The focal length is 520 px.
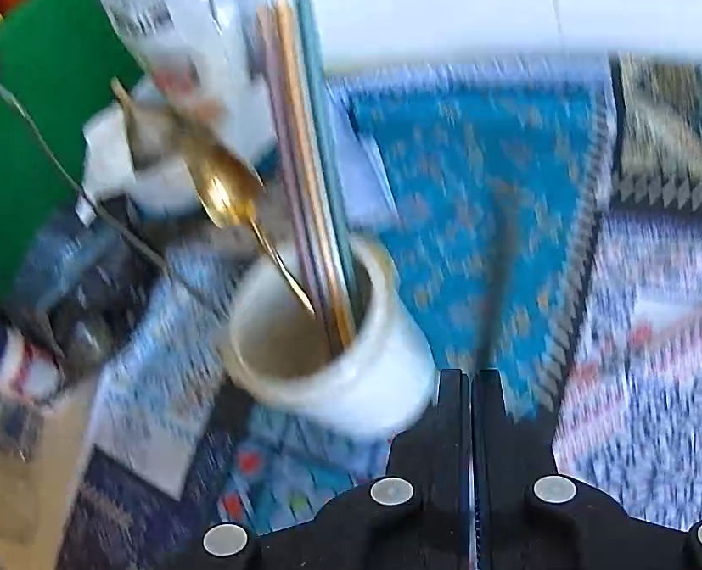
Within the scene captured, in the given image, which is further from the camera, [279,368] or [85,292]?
[85,292]

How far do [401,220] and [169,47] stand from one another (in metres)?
0.21

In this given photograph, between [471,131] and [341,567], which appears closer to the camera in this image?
[341,567]

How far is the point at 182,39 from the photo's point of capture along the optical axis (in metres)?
0.32

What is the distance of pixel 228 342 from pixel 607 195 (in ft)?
0.85

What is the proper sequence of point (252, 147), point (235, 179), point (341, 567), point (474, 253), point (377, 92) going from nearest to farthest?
point (341, 567), point (235, 179), point (474, 253), point (252, 147), point (377, 92)

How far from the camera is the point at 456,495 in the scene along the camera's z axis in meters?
0.08

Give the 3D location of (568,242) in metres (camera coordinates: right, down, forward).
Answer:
(0.139, -0.027, 0.317)

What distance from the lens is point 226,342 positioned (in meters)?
0.27

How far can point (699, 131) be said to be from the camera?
0.991 ft

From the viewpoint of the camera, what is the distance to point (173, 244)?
15.56 inches

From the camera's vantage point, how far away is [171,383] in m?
0.40

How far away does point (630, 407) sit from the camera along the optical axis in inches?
9.91

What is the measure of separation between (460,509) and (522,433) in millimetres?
24

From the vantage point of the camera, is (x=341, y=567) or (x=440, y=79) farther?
(x=440, y=79)

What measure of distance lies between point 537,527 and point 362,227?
332mm

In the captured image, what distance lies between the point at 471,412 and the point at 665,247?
0.26m

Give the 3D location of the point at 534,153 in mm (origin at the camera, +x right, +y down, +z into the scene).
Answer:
(134, -99, 363)

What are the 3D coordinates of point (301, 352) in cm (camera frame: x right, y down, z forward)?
(-2.8, 3.7, 28.9)

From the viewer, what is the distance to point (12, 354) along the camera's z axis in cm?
40.0

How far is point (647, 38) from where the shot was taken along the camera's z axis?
280mm

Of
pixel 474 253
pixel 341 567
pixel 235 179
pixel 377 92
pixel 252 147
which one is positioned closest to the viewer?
pixel 341 567

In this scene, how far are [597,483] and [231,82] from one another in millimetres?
346
